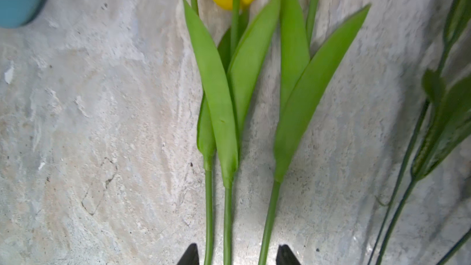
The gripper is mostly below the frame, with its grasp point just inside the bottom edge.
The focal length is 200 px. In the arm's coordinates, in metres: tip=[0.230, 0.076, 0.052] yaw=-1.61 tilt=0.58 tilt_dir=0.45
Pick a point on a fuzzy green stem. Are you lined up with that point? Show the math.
Fuzzy green stem: at (271, 211)
Where the gripper would land: (256, 221)
Error right in the image ≈ 0.012 m
Error up in the image ≈ 0.008 m
Image right, in the arm's axes = (cos(yaw), sin(yaw)) = (cos(-1.61), sin(-1.61)) = (-0.039, -0.999)
Image up, in the arm's axes = (-sin(yaw), cos(yaw)) = (0.999, -0.039)
Move = error right × image right + error up × image up = 0.012 × (-0.039, -0.999) + 0.008 × (0.999, -0.039) = (0.008, -0.012) m
New position = tip + move = (0.230, 0.076) + (0.008, -0.012) = (0.238, 0.064) m
Distance to move = √(0.008² + (-0.012)²) = 0.014 m
Lined up (within 0.02 m)? 0.014 < 0.02, so yes
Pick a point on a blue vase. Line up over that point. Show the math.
Blue vase: at (7, 4)
Where the gripper would land: (256, 221)
Error right in the image ≈ -0.246 m
Error up in the image ≈ 0.183 m
Image right, in the arm's axes = (cos(yaw), sin(yaw)) = (cos(-1.61), sin(-1.61)) = (-0.039, -0.999)
Image up, in the arm's axes = (-sin(yaw), cos(yaw)) = (0.999, -0.039)
Move = error right × image right + error up × image up = -0.246 × (-0.039, -0.999) + 0.183 × (0.999, -0.039) = (0.192, 0.239) m
New position = tip + move = (0.230, 0.076) + (0.192, 0.239) = (0.422, 0.315) m
Distance to move = √(0.192² + 0.239²) = 0.307 m
Lined up to begin with (within 0.02 m)? 0.307 ≥ 0.02, so no
